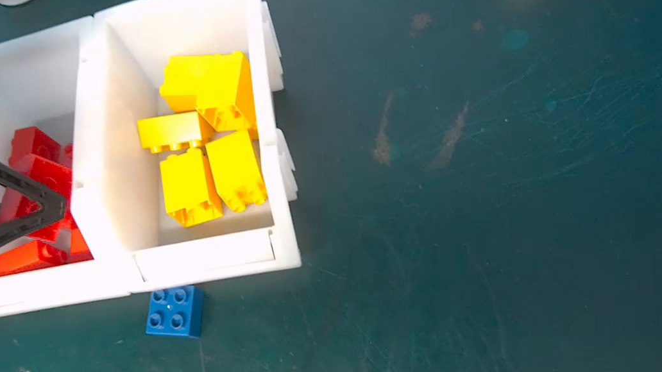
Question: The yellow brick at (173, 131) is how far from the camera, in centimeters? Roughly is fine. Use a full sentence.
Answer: In this image, the depth of the yellow brick at (173, 131) is roughly 32cm.

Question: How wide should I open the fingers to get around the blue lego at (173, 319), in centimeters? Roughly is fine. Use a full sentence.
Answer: The true width of the blue lego at (173, 319) is 4cm.

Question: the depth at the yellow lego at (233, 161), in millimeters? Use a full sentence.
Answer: Relative to the camera, the yellow lego at (233, 161) sits at a depth of 303mm.

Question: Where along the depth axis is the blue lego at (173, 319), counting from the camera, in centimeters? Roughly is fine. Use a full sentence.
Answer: The blue lego at (173, 319) appears at a camera distance of 29cm.

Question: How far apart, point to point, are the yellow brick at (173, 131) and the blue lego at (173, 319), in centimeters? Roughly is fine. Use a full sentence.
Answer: The yellow brick at (173, 131) and the blue lego at (173, 319) sit about 13cm from each other.

